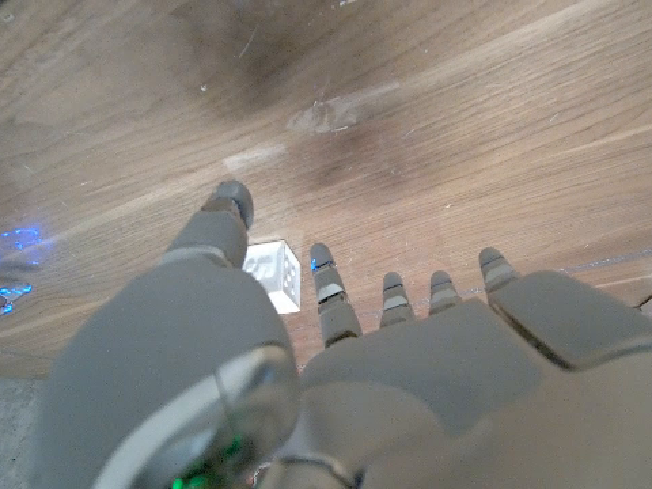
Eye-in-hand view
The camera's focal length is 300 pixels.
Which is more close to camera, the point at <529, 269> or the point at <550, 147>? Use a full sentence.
Comparing how far the point at <529, 269> and the point at <550, 147> are from the camera, the nearer is the point at <550, 147>.
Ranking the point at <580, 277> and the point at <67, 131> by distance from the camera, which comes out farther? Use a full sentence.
Measured from the camera, the farther of the point at <580, 277> and the point at <67, 131> is the point at <580, 277>.
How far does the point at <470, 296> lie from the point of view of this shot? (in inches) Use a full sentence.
In camera coordinates, the point at <470, 296> has a depth of 17.8 inches.
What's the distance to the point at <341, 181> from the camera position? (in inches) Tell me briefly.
The point at <341, 181> is at a depth of 9.6 inches.
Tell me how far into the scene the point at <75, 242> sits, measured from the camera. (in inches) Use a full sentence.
The range from the camera to the point at <75, 242> is 12.2 inches.
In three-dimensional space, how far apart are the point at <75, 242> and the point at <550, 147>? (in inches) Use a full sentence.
The real-world distance between the point at <75, 242> and the point at <550, 147> is approximately 16.6 inches.
